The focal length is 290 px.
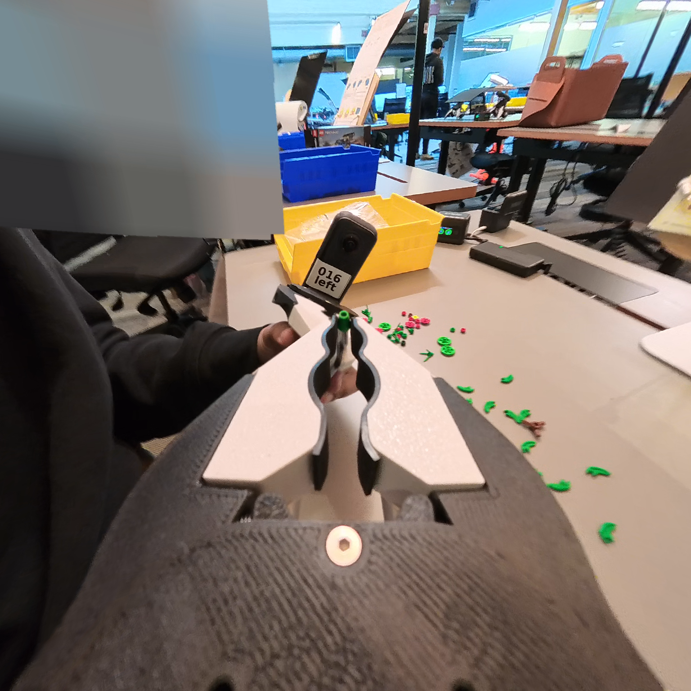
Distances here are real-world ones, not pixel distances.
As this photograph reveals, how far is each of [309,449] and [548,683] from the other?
0.051 m

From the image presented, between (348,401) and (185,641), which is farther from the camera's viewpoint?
(348,401)

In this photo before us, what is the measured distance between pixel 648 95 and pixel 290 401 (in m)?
4.439

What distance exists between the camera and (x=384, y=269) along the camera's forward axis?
1.843 feet

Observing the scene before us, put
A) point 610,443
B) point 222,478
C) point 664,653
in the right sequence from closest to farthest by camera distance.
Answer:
1. point 222,478
2. point 664,653
3. point 610,443

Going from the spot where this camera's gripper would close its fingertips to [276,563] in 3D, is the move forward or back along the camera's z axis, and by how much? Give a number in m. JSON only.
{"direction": "back", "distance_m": 0.105}

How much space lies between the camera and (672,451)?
0.274 meters

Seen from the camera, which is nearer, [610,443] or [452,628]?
[452,628]

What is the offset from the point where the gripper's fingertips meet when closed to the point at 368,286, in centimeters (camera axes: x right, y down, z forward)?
(4.4, -9.8, 39.9)

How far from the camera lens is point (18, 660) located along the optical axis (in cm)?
15.2

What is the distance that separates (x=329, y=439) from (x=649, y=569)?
26.2cm

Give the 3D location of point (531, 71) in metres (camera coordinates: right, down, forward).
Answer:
(3.062, -4.529, 4.785)

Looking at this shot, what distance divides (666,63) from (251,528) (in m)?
6.928

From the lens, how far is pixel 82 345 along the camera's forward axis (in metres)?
0.229

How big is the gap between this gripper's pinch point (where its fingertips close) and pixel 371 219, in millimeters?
503

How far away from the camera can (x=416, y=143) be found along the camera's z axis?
150.5 cm

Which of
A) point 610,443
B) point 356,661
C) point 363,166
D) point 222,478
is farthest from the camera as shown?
point 363,166

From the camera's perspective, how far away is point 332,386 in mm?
250

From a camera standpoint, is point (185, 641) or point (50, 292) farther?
point (50, 292)

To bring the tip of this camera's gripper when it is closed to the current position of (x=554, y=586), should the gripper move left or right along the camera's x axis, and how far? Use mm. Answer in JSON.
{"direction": "right", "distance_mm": 35}

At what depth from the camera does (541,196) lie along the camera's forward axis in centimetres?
313.1

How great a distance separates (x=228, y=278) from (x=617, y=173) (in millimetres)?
2235

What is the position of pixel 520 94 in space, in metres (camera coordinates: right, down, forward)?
(2.823, -4.045, 4.665)

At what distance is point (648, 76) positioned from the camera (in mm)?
2605

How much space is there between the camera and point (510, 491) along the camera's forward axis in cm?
6.2

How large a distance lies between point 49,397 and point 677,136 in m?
0.653

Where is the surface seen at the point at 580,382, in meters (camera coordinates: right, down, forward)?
(0.279, 0.044, 0.345)
